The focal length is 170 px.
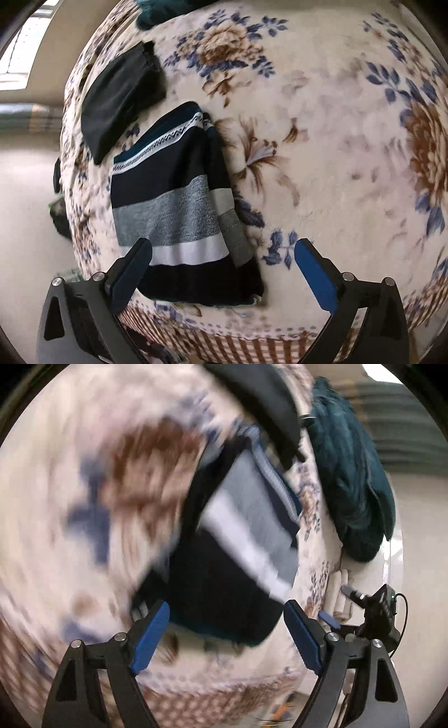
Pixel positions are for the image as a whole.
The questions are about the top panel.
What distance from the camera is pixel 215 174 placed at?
0.227 metres

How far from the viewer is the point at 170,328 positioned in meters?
0.345

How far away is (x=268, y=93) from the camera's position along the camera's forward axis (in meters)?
0.216

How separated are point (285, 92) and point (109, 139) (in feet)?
1.341

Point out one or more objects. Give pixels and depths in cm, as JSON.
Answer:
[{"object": "bed", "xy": [322, 140], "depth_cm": 18.9}]

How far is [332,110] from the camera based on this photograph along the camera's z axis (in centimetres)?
17.6

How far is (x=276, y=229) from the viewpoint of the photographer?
0.743 ft

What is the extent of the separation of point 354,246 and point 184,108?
1.039 ft

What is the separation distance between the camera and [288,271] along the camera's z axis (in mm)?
224

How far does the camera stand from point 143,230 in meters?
0.250

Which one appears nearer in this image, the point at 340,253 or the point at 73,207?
the point at 340,253

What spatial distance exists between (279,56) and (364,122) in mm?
156

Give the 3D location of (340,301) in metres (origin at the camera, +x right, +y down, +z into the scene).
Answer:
(0.049, 0.047, 0.049)

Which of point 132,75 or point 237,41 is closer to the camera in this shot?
point 237,41

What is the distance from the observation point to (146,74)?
27.6 cm

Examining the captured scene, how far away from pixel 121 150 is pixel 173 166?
9.49 inches

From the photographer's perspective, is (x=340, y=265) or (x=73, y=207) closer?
(x=340, y=265)

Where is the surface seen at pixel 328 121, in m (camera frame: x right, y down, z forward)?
(0.134, -0.086, 0.182)
